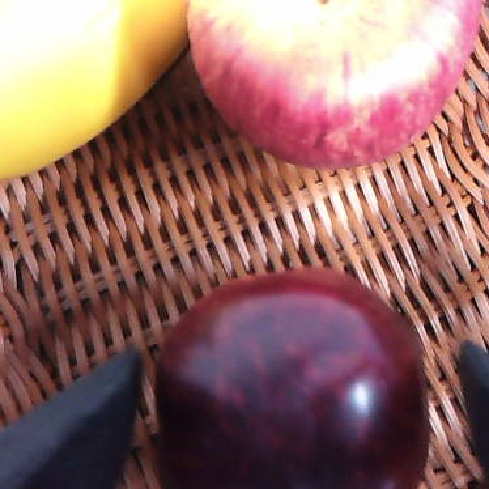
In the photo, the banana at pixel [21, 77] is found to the left of the gripper.
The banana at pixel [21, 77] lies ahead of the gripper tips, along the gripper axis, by 2.5 centimeters.
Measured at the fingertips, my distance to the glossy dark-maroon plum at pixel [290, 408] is 2.0 centimeters.
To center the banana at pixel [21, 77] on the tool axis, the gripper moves 6.1 centimeters to the left and 5.5 centimeters up.
